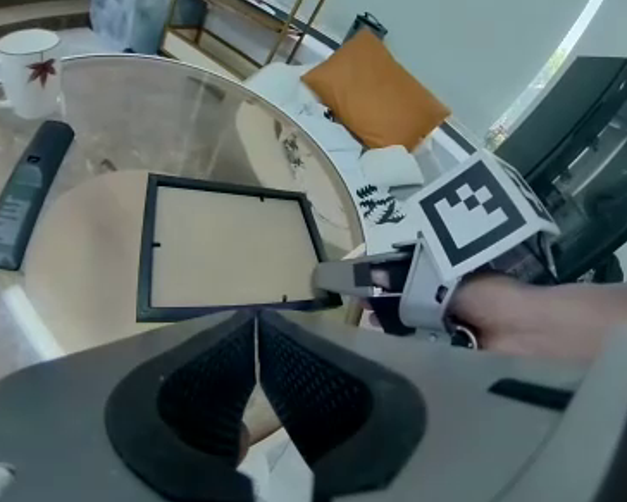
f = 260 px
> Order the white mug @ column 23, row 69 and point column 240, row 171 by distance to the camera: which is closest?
the white mug @ column 23, row 69
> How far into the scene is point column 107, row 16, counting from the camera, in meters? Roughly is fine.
0.72 m
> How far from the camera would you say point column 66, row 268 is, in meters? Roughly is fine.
0.34 m
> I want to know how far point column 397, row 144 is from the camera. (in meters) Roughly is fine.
0.99 m
